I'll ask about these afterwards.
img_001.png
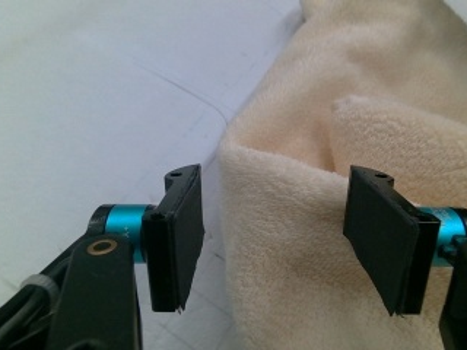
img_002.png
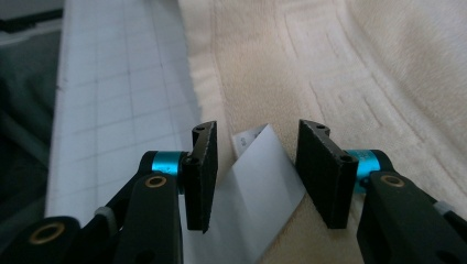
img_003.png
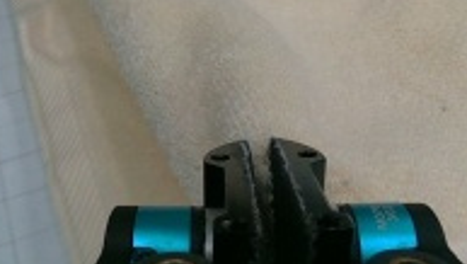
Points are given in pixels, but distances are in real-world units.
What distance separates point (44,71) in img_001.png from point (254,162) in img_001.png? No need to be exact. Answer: 19 cm
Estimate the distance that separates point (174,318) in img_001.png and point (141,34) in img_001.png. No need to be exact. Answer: 21 cm
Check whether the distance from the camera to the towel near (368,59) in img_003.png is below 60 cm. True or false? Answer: true
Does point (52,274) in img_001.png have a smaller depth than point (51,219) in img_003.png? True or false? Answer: true
